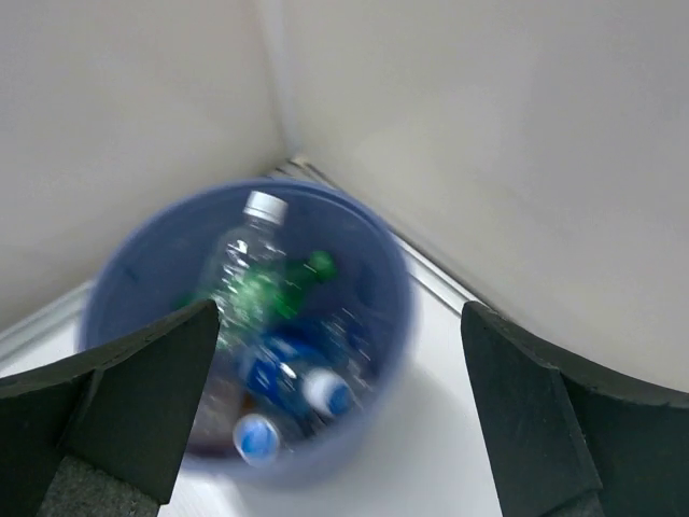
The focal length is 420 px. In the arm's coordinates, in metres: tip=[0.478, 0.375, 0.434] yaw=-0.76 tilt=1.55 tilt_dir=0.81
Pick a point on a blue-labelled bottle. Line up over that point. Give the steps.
Blue-labelled bottle: at (281, 371)
Going straight down, the gripper lands at: (349, 502)
Gap right in the image ≈ -0.059 m
Gap up in the image ≈ 0.076 m
Image right, in the arm's axes = (cos(yaw), sin(yaw)) = (cos(-0.76), sin(-0.76)) = (0.725, -0.689)
Image up, in the arm's axes = (-sin(yaw), cos(yaw)) = (0.689, 0.725)
Move = gap right × image right + gap up × image up = -0.059 × (0.725, -0.689) + 0.076 × (0.689, 0.725) = (0.010, 0.096) m
Target = tip + move = (0.478, 0.375) + (0.010, 0.096) = (0.488, 0.471) m
Distance to move = √(0.010² + 0.096²) = 0.097 m
Lined up before the move (within 0.02 m)? 0.097 ≥ 0.02, so no
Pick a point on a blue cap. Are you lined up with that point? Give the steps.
Blue cap: at (256, 436)
Going straight down, the gripper lands at: (349, 502)
Gap right in the image ≈ -0.064 m
Gap up in the image ≈ 0.009 m
Image right, in the arm's axes = (cos(yaw), sin(yaw)) = (cos(-0.76), sin(-0.76)) = (0.725, -0.689)
Image up, in the arm's axes = (-sin(yaw), cos(yaw)) = (0.689, 0.725)
Move = gap right × image right + gap up × image up = -0.064 × (0.725, -0.689) + 0.009 × (0.689, 0.725) = (-0.040, 0.051) m
Target = tip + move = (0.478, 0.375) + (-0.040, 0.051) = (0.438, 0.426) m
Distance to move = √((-0.040)² + 0.051²) = 0.065 m
Lined up (within 0.02 m)? 0.065 ≥ 0.02, so no
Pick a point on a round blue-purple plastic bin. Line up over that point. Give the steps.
Round blue-purple plastic bin: at (154, 269)
Going straight down, the gripper lands at: (349, 502)
Gap right in the image ≈ -0.172 m
Gap up in the image ≈ 0.145 m
Image right, in the arm's axes = (cos(yaw), sin(yaw)) = (cos(-0.76), sin(-0.76)) = (0.725, -0.689)
Image up, in the arm's axes = (-sin(yaw), cos(yaw)) = (0.689, 0.725)
Move = gap right × image right + gap up × image up = -0.172 × (0.725, -0.689) + 0.145 × (0.689, 0.725) = (-0.025, 0.224) m
Target = tip + move = (0.478, 0.375) + (-0.025, 0.224) = (0.453, 0.599) m
Distance to move = √((-0.025)² + 0.224²) = 0.225 m
Lined up before the move (within 0.02 m)? 0.225 ≥ 0.02, so no
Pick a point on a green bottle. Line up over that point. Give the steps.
Green bottle: at (303, 275)
Going straight down, the gripper lands at: (349, 502)
Gap right in the image ≈ -0.048 m
Gap up in the image ≈ 0.186 m
Image right, in the arm's axes = (cos(yaw), sin(yaw)) = (cos(-0.76), sin(-0.76)) = (0.725, -0.689)
Image up, in the arm's axes = (-sin(yaw), cos(yaw)) = (0.689, 0.725)
Move = gap right × image right + gap up × image up = -0.048 × (0.725, -0.689) + 0.186 × (0.689, 0.725) = (0.093, 0.168) m
Target = tip + move = (0.478, 0.375) + (0.093, 0.168) = (0.571, 0.543) m
Distance to move = √(0.093² + 0.168²) = 0.192 m
Lined up before the move (within 0.02 m)? 0.192 ≥ 0.02, so no
